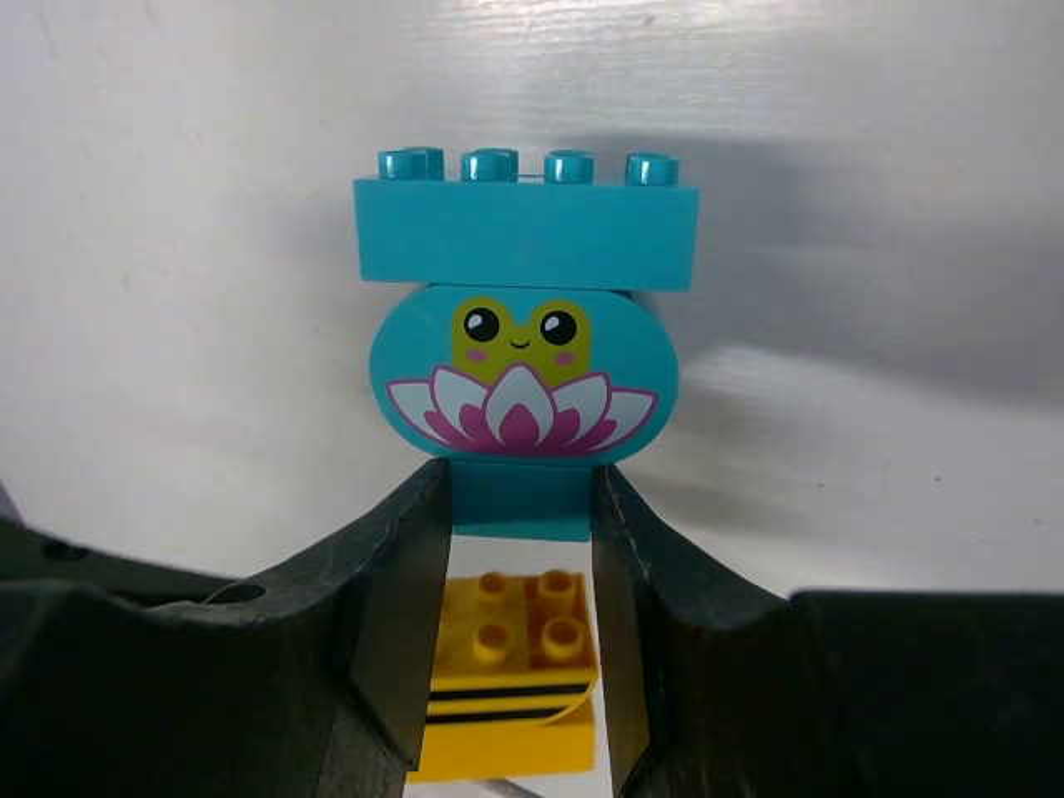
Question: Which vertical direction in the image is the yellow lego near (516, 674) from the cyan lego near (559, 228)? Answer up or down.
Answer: Down.

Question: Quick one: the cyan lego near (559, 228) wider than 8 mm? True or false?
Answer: True.

